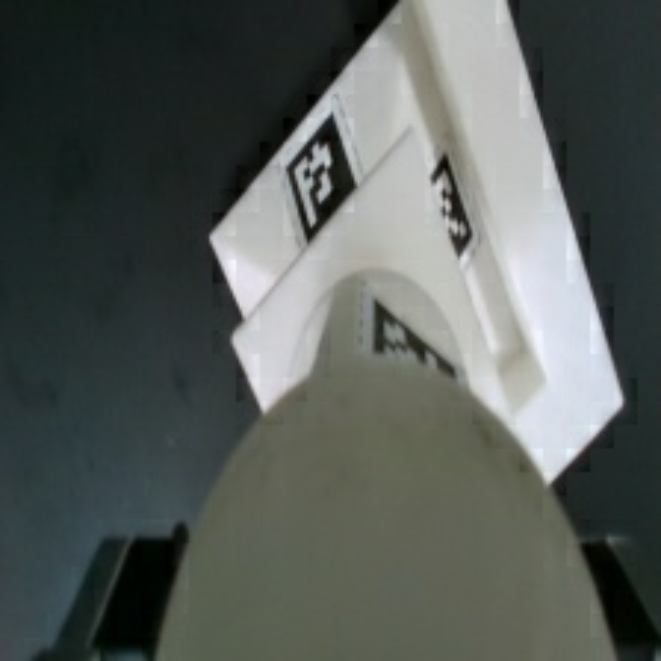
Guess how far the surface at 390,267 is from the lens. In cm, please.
11.8 cm, roughly.
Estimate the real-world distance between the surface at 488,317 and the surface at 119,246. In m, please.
roughly 0.142 m
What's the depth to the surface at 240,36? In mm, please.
Close to 169 mm.
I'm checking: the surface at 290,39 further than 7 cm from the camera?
yes
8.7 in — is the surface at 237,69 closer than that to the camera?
yes
